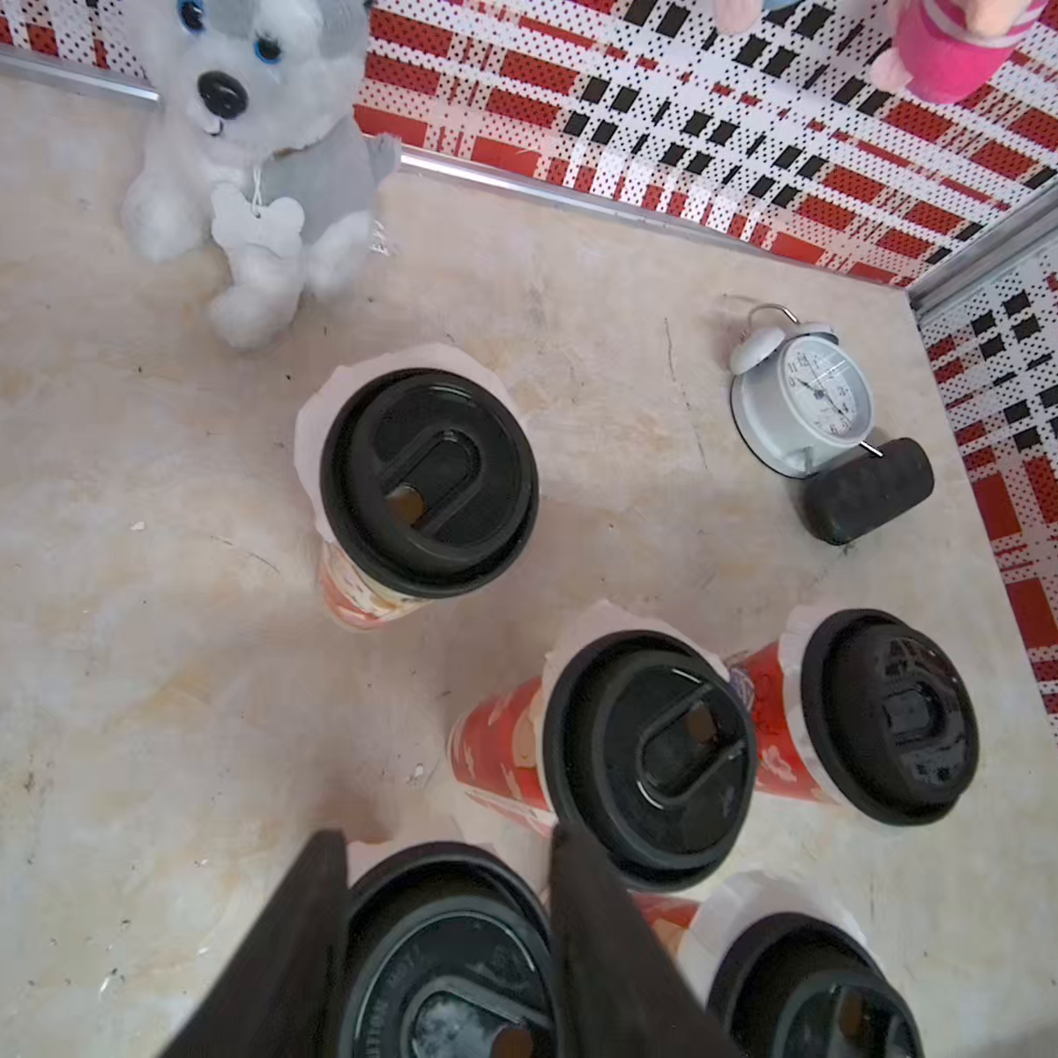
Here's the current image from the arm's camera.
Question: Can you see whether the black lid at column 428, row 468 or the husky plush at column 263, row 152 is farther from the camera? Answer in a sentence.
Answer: For the black lid at column 428, row 468 versus the husky plush at column 263, row 152, the deeper object is the husky plush.

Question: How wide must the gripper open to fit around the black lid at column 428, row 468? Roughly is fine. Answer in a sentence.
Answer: The span of the black lid at column 428, row 468 from edge to edge is 0.08 metres.

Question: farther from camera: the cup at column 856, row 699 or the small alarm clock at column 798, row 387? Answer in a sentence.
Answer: From the camera's viewpoint, the farther of the cup at column 856, row 699 and the small alarm clock at column 798, row 387 is the small alarm clock.

